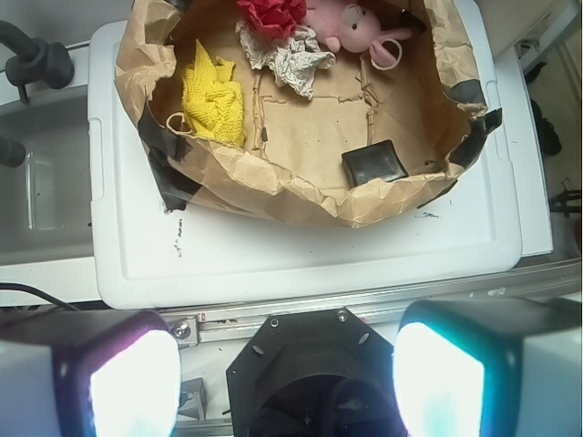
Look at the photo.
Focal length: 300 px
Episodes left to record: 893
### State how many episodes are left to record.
893 episodes

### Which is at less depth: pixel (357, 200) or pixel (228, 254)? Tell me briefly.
Pixel (357, 200), by the look of it.

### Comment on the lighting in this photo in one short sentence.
The scene is brightly lit, with two overexposed glowing areas near the bottom.

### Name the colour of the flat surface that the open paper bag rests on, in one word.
White

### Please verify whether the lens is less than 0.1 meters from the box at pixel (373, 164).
No

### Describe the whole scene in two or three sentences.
An open brown paper bag with black tape on it sits on a white lid-like surface, holding a pink stuffed toy, crumpled red and whitish items, a yellow textured item and a small black object. A grey sink-like basin with a dark faucet is at the left. Parts of the gripper, with two brightly glowing areas, fill the bottom of the view.

